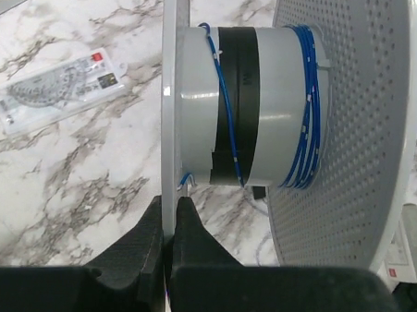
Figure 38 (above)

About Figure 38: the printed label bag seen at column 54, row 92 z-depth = 51 cm.
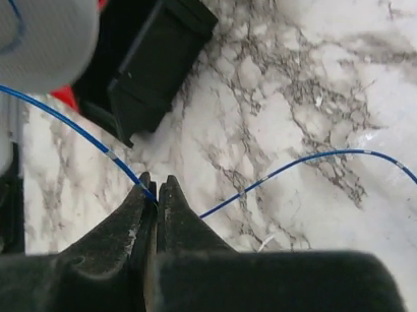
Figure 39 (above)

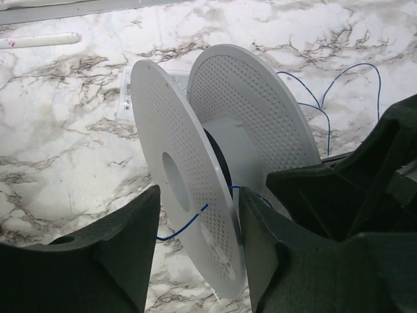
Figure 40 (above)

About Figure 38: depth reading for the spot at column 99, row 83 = 53 cm.
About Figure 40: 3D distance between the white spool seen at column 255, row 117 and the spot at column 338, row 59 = 26 cm.
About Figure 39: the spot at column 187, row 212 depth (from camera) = 10 cm.
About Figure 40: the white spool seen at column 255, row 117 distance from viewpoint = 18 cm.
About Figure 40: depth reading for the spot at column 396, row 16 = 38 cm.
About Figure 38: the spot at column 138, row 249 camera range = 9 cm.
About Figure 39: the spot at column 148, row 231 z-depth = 9 cm.
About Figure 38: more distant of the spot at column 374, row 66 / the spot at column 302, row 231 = The spot at column 302, row 231.
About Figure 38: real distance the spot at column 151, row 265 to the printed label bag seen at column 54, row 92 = 49 cm.
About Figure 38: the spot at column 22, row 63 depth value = 51 cm.
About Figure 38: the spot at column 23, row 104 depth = 49 cm.
